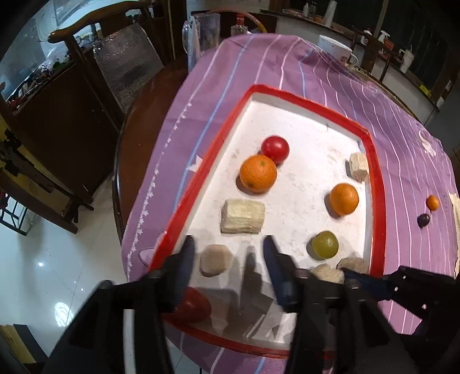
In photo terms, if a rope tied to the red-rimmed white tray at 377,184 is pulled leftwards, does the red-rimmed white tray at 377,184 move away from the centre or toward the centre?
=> toward the centre
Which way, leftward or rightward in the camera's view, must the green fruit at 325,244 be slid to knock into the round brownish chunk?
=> leftward
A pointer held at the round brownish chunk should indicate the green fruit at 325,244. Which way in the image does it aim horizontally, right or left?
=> right
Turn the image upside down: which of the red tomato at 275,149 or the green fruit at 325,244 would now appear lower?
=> the red tomato
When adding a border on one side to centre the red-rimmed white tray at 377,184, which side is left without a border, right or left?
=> left
